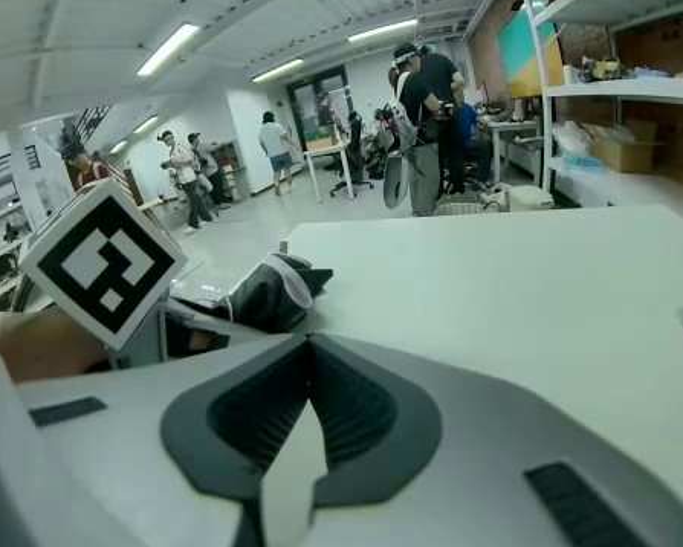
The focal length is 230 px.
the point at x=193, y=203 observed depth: 3.30 metres
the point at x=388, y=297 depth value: 0.27 metres
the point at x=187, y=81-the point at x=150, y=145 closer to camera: the point at x=187, y=81
